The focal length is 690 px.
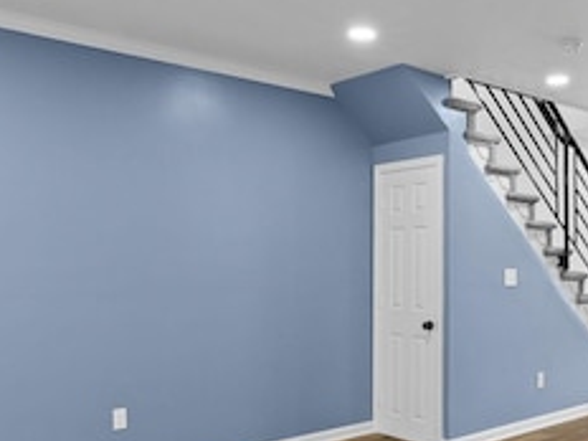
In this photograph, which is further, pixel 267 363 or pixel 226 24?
pixel 267 363

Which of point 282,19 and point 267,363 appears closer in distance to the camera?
point 282,19

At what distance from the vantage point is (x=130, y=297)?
4.51m

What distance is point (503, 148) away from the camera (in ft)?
21.4

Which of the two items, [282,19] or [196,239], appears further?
[196,239]

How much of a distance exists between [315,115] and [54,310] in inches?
88.8

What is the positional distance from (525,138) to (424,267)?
2333 mm

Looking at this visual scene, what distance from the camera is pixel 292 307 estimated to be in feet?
16.7

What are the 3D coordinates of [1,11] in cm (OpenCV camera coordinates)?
(-149, -110, 425)

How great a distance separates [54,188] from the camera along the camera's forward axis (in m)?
4.34

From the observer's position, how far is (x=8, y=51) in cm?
431

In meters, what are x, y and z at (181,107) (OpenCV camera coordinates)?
(-0.66, -0.71, 4.80)

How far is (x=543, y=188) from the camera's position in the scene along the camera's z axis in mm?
6663

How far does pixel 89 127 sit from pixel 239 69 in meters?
1.08

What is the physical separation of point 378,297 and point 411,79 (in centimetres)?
171

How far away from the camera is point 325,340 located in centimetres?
521

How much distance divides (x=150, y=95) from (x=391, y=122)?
1.71 meters

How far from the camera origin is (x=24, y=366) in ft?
13.7

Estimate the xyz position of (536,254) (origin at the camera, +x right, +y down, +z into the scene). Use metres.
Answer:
(2.00, 0.28, 5.37)

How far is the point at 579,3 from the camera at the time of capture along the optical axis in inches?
136

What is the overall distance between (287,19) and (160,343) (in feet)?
7.01
